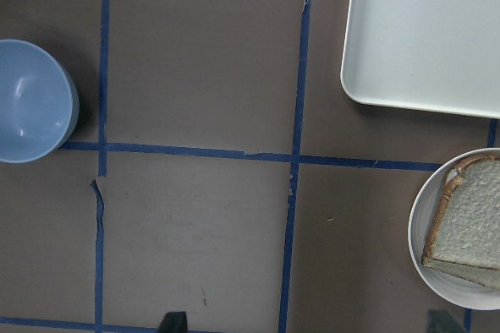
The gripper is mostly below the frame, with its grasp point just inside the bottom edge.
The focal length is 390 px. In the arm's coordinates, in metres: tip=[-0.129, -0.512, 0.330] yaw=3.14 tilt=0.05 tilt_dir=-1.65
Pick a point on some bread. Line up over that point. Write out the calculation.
Bread: pixel (487, 206)
Going straight down, the gripper lands at: (284, 209)
Gap right in the image ≈ 0.232 m
Gap up in the image ≈ 0.004 m
Image right, in the arm's axes = (cos(yaw), sin(yaw)) = (cos(3.14), sin(3.14)) = (-1.000, 0.002)
Image up, in the arm's axes = (-sin(yaw), cos(yaw)) = (-0.002, -1.000)
Move = gap right × image right + gap up × image up = 0.232 × (-1.000, 0.002) + 0.004 × (-0.002, -1.000) = (-0.232, -0.004) m
Target = tip + move = (-0.129, -0.512) + (-0.232, -0.004) = (-0.361, -0.516) m
Length of the move = √((-0.232)² + (-0.004)²) = 0.232 m
Lined up before moving (within 0.02 m)? 0.232 ≥ 0.02, so no
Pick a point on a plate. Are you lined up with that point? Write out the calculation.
Plate: pixel (458, 291)
Going straight down, the gripper lands at: (284, 209)
Gap right in the image ≈ 0.215 m
Gap up in the image ≈ -0.106 m
Image right, in the arm's axes = (cos(yaw), sin(yaw)) = (cos(3.14), sin(3.14)) = (-1.000, 0.002)
Image up, in the arm's axes = (-sin(yaw), cos(yaw)) = (-0.002, -1.000)
Move = gap right × image right + gap up × image up = 0.215 × (-1.000, 0.002) + (-0.106) × (-0.002, -1.000) = (-0.215, 0.106) m
Target = tip + move = (-0.129, -0.512) + (-0.215, 0.106) = (-0.344, -0.406) m
Length of the move = √((-0.215)² + 0.106²) = 0.240 m
Lined up (within 0.02 m)? 0.240 ≥ 0.02, so no
